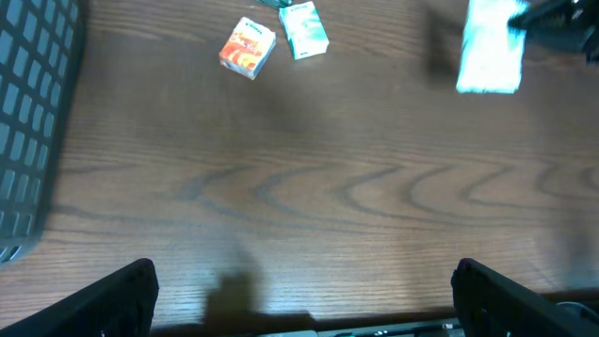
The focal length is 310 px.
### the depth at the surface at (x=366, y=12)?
About 49.9 centimeters.

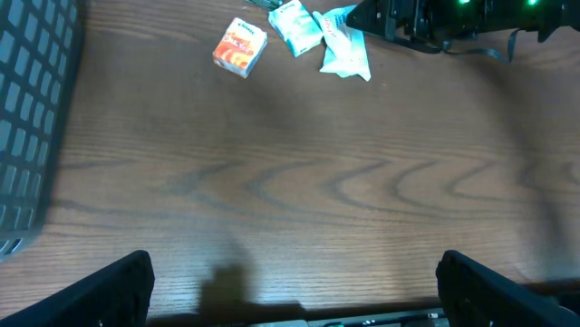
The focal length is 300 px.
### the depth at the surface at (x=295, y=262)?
About 39.7 centimeters.

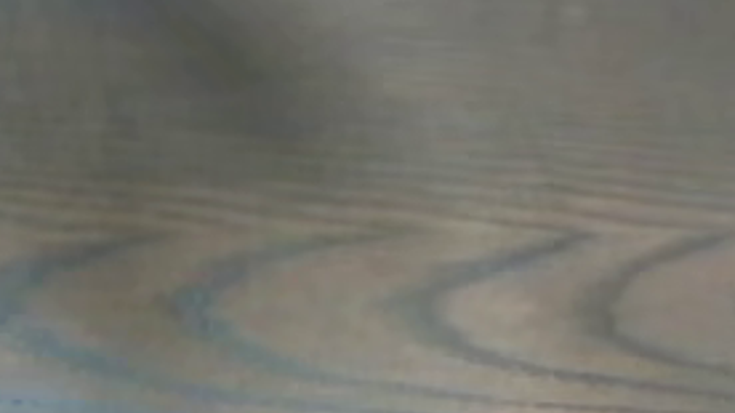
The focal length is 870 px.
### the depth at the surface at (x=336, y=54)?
About 45.1 centimeters.

